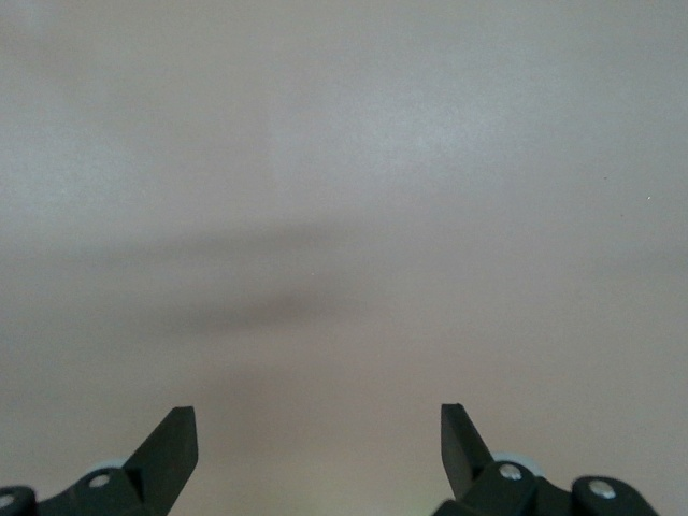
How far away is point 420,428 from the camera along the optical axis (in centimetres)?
62.7

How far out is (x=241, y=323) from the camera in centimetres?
60.0

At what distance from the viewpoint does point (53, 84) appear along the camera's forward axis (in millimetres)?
540

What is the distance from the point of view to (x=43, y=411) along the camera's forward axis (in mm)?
630

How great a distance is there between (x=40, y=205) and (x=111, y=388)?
0.28 m

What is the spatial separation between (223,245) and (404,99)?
12.34 inches

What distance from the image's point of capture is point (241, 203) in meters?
0.57

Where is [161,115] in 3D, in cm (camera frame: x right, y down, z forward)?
(-24.4, -19.0, 54.6)

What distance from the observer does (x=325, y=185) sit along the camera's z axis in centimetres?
56.1

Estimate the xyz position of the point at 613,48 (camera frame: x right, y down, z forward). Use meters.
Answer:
(0.337, -0.267, 0.522)

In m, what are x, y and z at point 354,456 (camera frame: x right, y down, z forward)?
(0.012, 0.303, 0.638)

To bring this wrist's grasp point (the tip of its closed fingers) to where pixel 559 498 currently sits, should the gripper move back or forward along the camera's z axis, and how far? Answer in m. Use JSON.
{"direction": "back", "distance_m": 0.063}

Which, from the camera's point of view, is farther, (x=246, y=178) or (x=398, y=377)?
(x=398, y=377)

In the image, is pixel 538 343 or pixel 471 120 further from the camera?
pixel 538 343

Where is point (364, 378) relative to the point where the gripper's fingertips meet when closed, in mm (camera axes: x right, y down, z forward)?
(38, 116, 450)

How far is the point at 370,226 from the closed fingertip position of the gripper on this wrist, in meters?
0.42

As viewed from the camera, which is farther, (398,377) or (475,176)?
(398,377)

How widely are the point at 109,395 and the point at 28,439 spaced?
15.3 centimetres

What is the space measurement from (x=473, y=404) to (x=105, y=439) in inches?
22.31

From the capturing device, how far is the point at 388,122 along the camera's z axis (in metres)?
0.54

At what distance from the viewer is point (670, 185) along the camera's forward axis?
55.2 cm

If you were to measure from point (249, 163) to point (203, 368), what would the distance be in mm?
306

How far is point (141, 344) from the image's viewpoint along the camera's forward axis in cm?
60.9

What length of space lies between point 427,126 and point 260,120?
0.717 ft

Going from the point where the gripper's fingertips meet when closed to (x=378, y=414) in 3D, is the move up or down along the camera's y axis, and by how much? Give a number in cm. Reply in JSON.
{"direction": "down", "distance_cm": 17.3}
